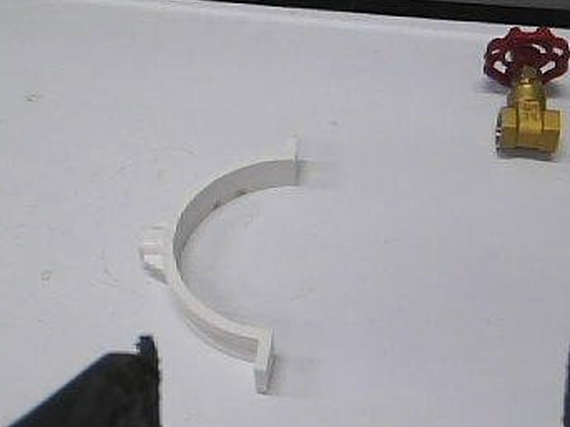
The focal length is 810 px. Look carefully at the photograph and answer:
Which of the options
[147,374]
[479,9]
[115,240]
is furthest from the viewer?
[479,9]

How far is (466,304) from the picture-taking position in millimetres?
403

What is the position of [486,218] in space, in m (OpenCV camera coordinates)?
(0.111, 0.003, 0.441)

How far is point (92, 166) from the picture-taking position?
477 mm

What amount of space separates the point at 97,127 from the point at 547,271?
27.5cm

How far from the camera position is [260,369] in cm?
36.2

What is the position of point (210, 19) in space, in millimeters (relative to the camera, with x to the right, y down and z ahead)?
(-51, -134, 571)

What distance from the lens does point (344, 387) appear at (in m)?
0.375

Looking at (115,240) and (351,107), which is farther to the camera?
(351,107)

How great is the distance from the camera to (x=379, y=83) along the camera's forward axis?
520 millimetres

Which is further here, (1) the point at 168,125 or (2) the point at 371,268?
(1) the point at 168,125

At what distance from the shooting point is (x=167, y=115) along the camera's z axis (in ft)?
1.659

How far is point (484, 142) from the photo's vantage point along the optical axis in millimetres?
481

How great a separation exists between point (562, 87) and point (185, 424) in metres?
0.318

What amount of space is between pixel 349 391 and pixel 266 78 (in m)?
0.230

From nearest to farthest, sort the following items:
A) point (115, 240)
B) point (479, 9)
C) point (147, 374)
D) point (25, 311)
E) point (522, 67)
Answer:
point (147, 374)
point (25, 311)
point (115, 240)
point (522, 67)
point (479, 9)

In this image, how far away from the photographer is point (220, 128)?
49.7 centimetres

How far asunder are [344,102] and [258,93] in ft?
0.180

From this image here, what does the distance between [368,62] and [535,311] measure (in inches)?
8.42

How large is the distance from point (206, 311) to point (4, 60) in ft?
0.845

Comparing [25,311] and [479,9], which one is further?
[479,9]

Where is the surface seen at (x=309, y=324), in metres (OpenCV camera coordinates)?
(0.012, 0.055, 0.400)

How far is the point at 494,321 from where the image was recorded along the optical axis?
396 mm
